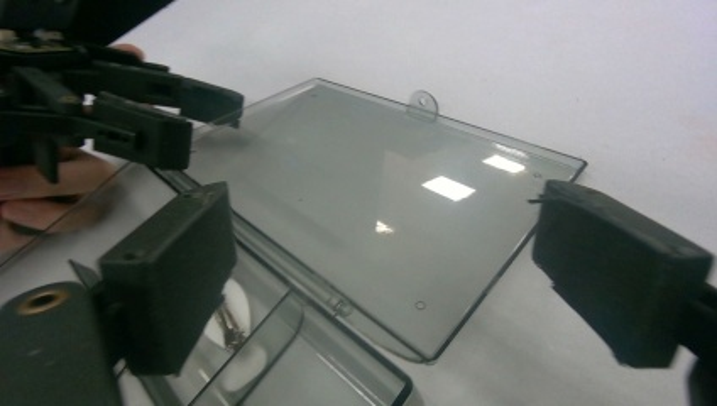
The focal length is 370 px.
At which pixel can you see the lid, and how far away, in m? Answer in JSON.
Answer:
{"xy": [381, 195], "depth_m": 0.190}

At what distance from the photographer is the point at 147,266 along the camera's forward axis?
0.202 ft

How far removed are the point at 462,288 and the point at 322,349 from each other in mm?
62

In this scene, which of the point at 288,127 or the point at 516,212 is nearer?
the point at 516,212

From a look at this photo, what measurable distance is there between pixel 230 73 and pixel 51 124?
183mm

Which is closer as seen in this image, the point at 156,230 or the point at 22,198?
the point at 156,230

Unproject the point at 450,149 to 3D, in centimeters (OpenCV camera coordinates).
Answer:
(5.0, -2.8, 19.7)

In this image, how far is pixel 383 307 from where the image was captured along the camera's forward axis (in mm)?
154

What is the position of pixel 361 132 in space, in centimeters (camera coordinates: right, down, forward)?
(0.2, -4.2, 22.4)

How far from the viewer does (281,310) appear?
16.5 cm

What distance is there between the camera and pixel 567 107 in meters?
0.193

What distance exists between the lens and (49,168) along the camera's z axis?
16.8cm

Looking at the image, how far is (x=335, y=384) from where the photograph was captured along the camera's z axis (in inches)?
5.51

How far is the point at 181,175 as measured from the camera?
17.3 cm

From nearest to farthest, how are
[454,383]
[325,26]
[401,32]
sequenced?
1. [454,383]
2. [401,32]
3. [325,26]

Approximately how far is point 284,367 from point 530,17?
0.857 feet

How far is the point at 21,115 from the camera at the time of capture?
0.460ft

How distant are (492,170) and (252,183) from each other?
13.6 centimetres
